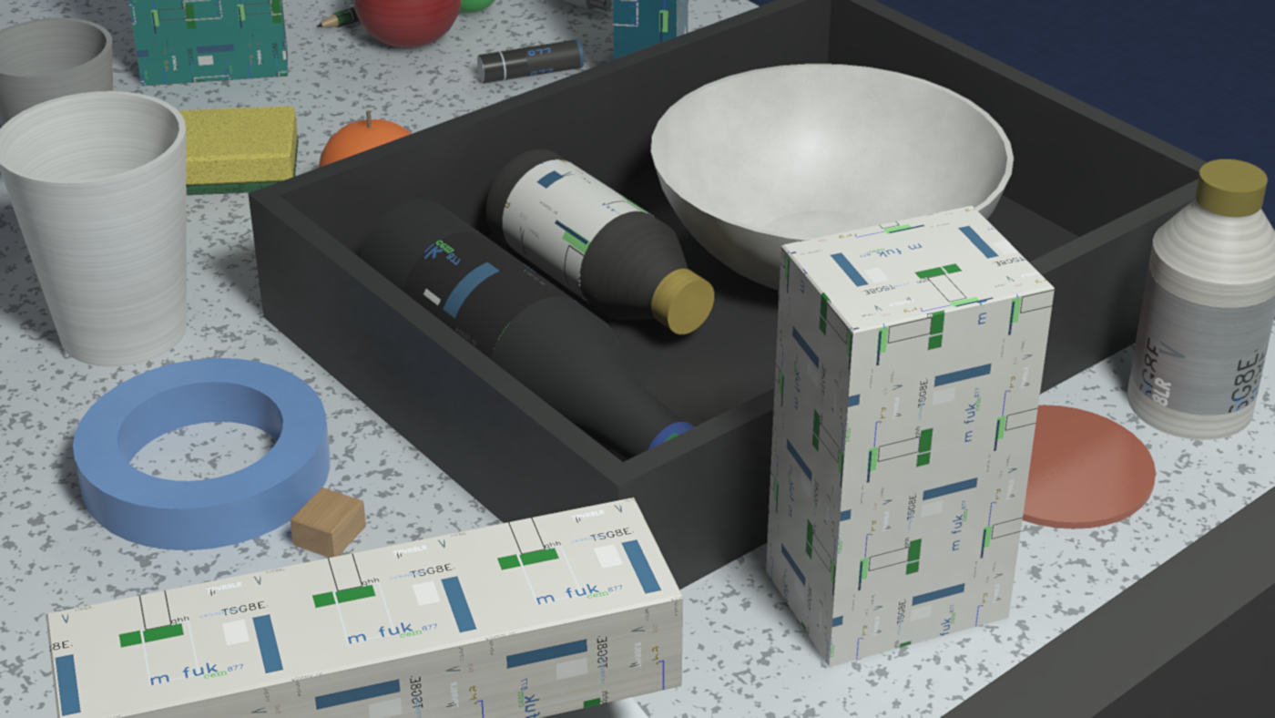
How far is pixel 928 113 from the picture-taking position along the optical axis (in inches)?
45.18

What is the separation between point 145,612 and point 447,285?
40.8cm

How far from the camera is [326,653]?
60.0 cm

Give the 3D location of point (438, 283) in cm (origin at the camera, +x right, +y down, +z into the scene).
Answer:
(-9.7, -3.7, 100.8)

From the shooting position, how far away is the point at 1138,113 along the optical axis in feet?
8.28

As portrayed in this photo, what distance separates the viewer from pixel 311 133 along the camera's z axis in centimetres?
124.1

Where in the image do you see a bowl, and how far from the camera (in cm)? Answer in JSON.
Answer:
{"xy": [821, 158], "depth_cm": 116.9}

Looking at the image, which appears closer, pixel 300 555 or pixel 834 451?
pixel 834 451

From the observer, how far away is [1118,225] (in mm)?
1012

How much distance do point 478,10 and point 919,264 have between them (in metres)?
0.63

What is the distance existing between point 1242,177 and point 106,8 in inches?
30.77

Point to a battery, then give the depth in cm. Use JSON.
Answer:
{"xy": [530, 61], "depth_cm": 128.9}

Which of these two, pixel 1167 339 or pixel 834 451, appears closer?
pixel 834 451

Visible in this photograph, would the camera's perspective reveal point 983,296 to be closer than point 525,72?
Yes

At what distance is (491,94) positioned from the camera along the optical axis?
1.28 meters

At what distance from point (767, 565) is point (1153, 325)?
0.23 metres

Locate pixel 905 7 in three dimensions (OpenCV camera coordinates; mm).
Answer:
(358, -469, 2763)

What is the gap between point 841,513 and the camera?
818 millimetres

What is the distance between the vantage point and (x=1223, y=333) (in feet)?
3.14
